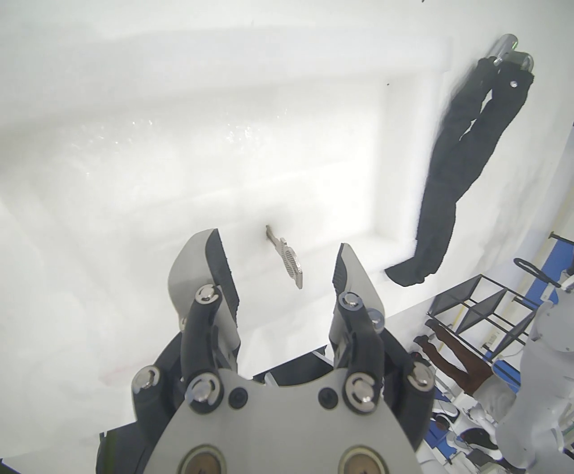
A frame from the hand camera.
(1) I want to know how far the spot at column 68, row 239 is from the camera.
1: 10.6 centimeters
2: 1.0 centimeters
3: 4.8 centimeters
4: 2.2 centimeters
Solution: 1
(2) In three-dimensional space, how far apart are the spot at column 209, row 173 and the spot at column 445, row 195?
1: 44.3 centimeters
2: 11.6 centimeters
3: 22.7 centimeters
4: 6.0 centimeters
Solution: 3
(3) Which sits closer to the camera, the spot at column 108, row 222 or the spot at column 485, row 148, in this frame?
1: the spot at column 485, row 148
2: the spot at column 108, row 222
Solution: 2
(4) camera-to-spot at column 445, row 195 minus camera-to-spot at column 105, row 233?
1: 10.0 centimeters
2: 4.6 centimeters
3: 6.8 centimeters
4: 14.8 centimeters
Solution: 1
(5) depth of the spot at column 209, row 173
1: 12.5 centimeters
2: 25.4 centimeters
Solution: 1
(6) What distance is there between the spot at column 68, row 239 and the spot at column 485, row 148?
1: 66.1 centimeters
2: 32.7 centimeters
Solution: 2
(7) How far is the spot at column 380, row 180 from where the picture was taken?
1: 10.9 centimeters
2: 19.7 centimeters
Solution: 2
